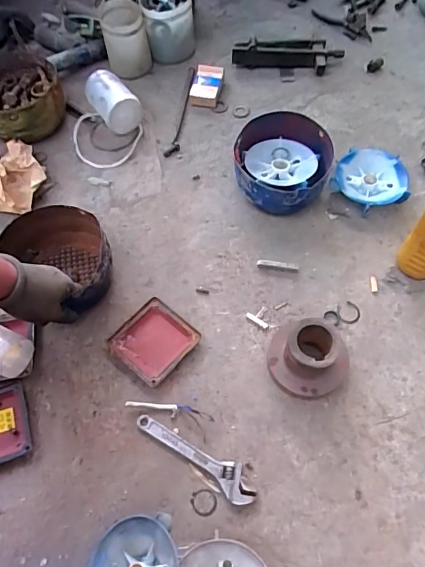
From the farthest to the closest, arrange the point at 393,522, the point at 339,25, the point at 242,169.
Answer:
the point at 339,25
the point at 242,169
the point at 393,522

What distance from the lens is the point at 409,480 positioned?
576 mm

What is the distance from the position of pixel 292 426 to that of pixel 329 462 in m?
0.07

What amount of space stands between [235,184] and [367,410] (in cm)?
47.4

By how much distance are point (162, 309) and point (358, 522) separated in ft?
1.39

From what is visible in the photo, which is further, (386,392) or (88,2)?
(88,2)

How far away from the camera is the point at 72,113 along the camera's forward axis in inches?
38.46

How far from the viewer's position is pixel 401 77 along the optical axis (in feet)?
3.18

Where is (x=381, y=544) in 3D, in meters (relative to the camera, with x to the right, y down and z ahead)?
(0.219, 0.338, 0.536)

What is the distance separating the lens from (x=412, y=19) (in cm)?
106.4

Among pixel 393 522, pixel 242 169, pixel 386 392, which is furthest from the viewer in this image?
pixel 242 169

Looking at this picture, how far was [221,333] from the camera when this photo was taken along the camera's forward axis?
701 mm

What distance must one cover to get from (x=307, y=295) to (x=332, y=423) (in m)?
0.21

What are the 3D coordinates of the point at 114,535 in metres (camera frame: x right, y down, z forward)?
(-0.124, 0.319, 0.531)

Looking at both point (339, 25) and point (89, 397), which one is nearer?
point (89, 397)

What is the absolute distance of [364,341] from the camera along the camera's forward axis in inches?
26.91

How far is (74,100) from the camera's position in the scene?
100.1 cm

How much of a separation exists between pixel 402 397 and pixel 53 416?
52.6 centimetres

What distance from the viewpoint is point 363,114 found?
3.037 ft

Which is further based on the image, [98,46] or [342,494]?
[98,46]

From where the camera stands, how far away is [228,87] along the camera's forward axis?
978mm

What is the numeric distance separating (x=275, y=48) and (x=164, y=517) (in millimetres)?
954

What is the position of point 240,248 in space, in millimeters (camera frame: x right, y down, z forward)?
(50, -62, 782)
